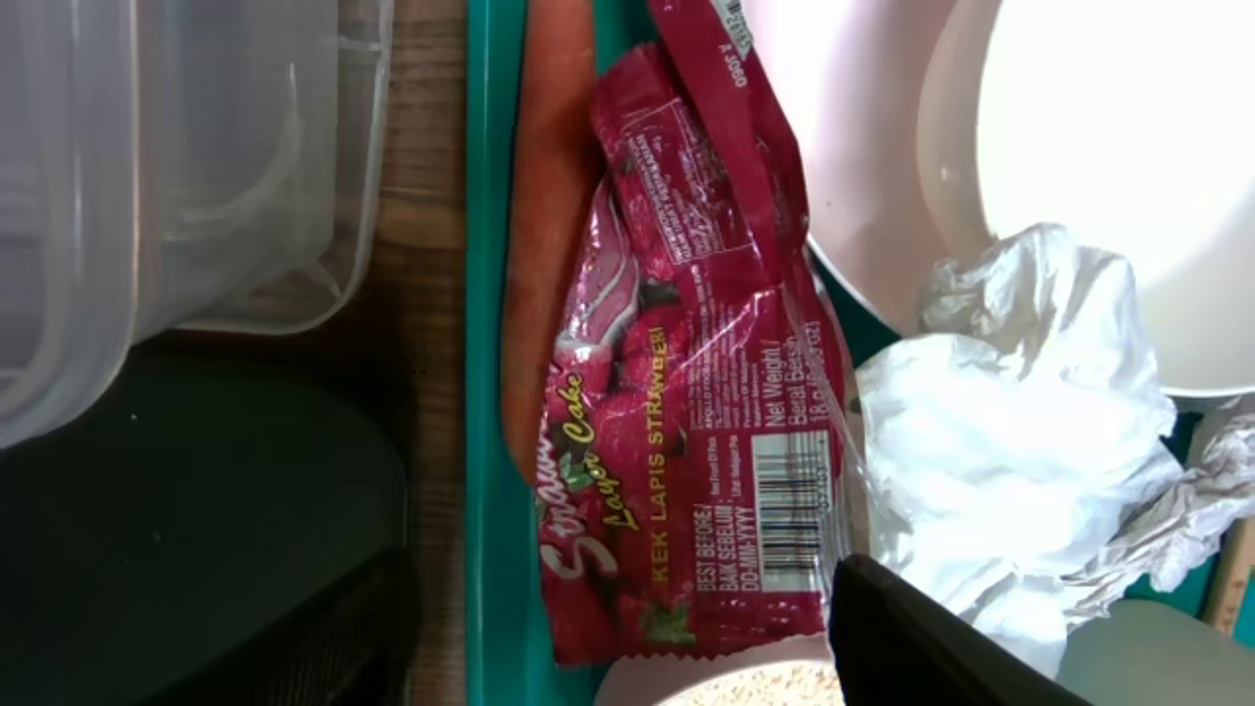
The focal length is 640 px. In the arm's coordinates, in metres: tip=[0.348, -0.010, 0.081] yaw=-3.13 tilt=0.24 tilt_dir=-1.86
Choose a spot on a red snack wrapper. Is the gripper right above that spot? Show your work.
Red snack wrapper: pixel (675, 393)
Spot straight below the gripper: (609, 458)
Error right in the image ≈ 0.015 m
Error up in the image ≈ 0.013 m
Image right, in the arm's axes = (cos(yaw), sin(yaw)) = (cos(-3.13), sin(-3.13)) = (-1.000, -0.012)
Image up, in the arm's axes = (-sin(yaw), cos(yaw)) = (0.012, -1.000)
Move = error right · image right + error up · image up = 0.015 · (-1.000, -0.012) + 0.013 · (0.012, -1.000) = (-0.015, -0.013) m
Goal = tip + move = (0.348, -0.010) + (-0.015, -0.013) = (0.333, -0.023) m
Length of the move = √((-0.015)² + (-0.013)²) = 0.01985 m
Lined up (within 0.02 m)? 0.01985 < 0.02, so yes
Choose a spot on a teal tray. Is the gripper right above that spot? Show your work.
Teal tray: pixel (487, 295)
Spot straight below the gripper: (609, 458)
Error right in the image ≈ -0.029 m
Error up in the image ≈ 0.033 m
Image right, in the arm's axes = (cos(yaw), sin(yaw)) = (cos(-3.13), sin(-3.13)) = (-1.000, -0.012)
Image up, in the arm's axes = (-sin(yaw), cos(yaw)) = (0.012, -1.000)
Move = error right · image right + error up · image up = -0.029 · (-1.000, -0.012) + 0.033 · (0.012, -1.000) = (0.029, -0.033) m
Goal = tip + move = (0.348, -0.010) + (0.029, -0.033) = (0.377, -0.043) m
Length of the move = √(0.029² + (-0.033)²) = 0.044 m
Lined up (within 0.02 m)? 0.044 ≥ 0.02, so no
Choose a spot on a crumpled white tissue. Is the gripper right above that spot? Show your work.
Crumpled white tissue: pixel (983, 452)
Spot straight below the gripper: (609, 458)
Error right in the image ≈ 0.075 m
Error up in the image ≈ 0.006 m
Image right, in the arm's axes = (cos(yaw), sin(yaw)) = (cos(-3.13), sin(-3.13)) = (-1.000, -0.012)
Image up, in the arm's axes = (-sin(yaw), cos(yaw)) = (0.012, -1.000)
Move = error right · image right + error up · image up = 0.075 · (-1.000, -0.012) + 0.006 · (0.012, -1.000) = (-0.075, -0.007) m
Goal = tip + move = (0.348, -0.010) + (-0.075, -0.007) = (0.273, -0.017) m
Length of the move = √((-0.075)² + (-0.007)²) = 0.075 m
Lined up (within 0.02 m)? 0.075 ≥ 0.02, so no
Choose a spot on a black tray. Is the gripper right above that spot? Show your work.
Black tray: pixel (177, 530)
Spot straight below the gripper: (609, 458)
Error right in the image ≈ -0.120 m
Error up in the image ≈ -0.035 m
Image right, in the arm's axes = (cos(yaw), sin(yaw)) = (cos(-3.13), sin(-3.13)) = (-1.000, -0.012)
Image up, in the arm's axes = (-sin(yaw), cos(yaw)) = (0.012, -1.000)
Move = error right · image right + error up · image up = -0.120 · (-1.000, -0.012) + (-0.035) · (0.012, -1.000) = (0.120, 0.036) m
Goal = tip + move = (0.348, -0.010) + (0.120, 0.036) = (0.468, 0.026) m
Length of the move = √(0.120² + 0.036²) = 0.125 m
Lined up (within 0.02 m)? 0.125 ≥ 0.02, so no
